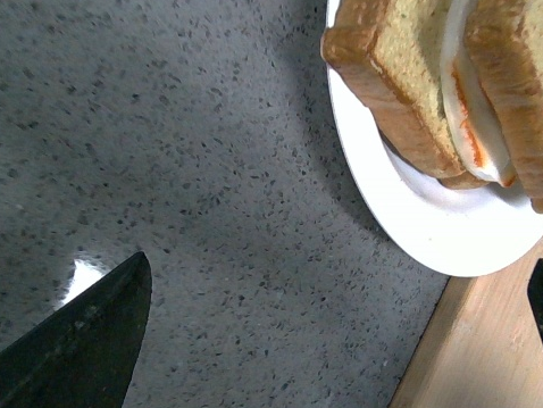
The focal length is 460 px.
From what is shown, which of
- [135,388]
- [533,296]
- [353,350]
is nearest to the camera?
[533,296]

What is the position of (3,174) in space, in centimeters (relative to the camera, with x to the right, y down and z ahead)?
(-7.7, -0.9, 13.5)

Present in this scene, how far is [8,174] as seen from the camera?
0.444ft

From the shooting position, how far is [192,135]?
0.165m

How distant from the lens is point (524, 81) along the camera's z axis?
146 mm

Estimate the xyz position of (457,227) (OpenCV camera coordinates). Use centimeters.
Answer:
(8.9, 1.1, 21.2)

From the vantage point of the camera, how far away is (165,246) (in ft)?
0.535

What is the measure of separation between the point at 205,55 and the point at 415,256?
116 mm

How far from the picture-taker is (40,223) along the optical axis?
14.1 cm

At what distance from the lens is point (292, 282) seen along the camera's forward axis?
19.6cm

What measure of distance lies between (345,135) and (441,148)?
55 mm

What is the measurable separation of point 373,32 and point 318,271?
0.105 metres

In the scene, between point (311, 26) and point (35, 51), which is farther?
point (311, 26)

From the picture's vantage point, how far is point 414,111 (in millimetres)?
168

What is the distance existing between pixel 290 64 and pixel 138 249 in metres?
0.093

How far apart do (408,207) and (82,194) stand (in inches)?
4.93

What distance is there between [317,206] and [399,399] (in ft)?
0.375

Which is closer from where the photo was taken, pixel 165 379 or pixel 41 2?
pixel 41 2

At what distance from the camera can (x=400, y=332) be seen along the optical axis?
0.768 feet

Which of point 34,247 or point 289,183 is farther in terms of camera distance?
point 289,183

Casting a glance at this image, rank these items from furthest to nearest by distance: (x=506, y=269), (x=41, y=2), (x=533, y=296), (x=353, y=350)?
(x=506, y=269)
(x=353, y=350)
(x=41, y=2)
(x=533, y=296)

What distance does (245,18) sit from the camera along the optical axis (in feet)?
0.555

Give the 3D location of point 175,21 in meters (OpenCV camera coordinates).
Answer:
(-0.033, -0.063, 0.156)
